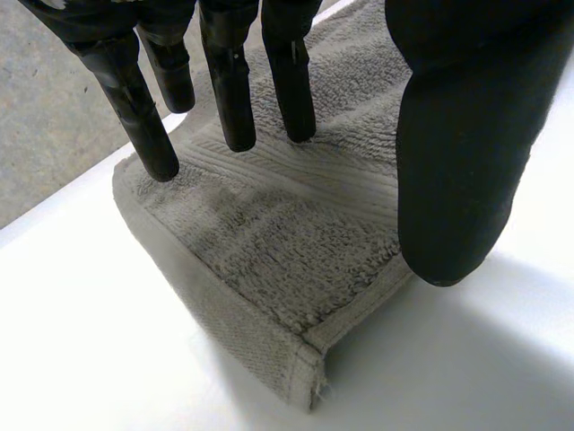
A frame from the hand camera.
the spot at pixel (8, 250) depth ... 414mm
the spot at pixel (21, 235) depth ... 451mm
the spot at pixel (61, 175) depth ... 572mm
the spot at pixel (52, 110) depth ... 539mm
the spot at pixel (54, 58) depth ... 520mm
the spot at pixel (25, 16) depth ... 491mm
